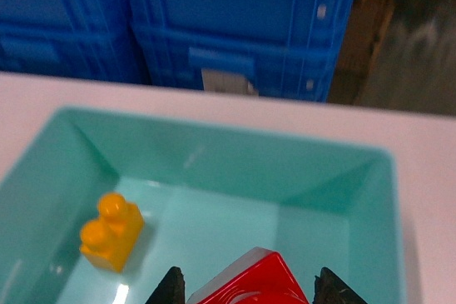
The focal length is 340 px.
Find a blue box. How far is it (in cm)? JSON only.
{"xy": [282, 72], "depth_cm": 49.0}
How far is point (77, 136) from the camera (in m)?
0.346
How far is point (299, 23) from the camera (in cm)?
43.2
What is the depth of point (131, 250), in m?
0.339
